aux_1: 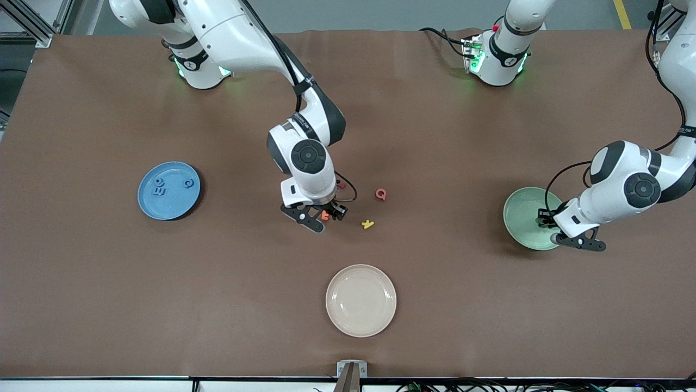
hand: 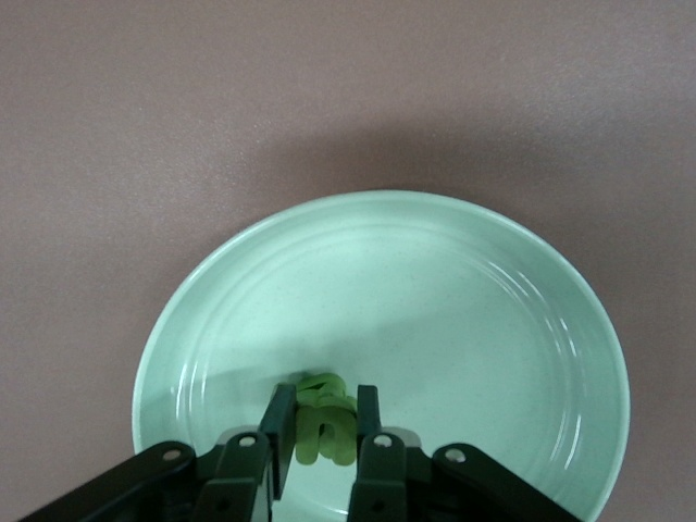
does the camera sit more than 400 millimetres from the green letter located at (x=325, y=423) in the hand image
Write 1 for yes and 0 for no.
0
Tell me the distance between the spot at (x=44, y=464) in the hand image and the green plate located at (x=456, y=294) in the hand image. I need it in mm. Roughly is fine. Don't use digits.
Two hundred nine millimetres.
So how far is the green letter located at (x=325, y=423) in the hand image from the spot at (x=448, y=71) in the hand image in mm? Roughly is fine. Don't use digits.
One hundred forty-five millimetres.
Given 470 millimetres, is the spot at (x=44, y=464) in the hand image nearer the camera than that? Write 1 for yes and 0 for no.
1
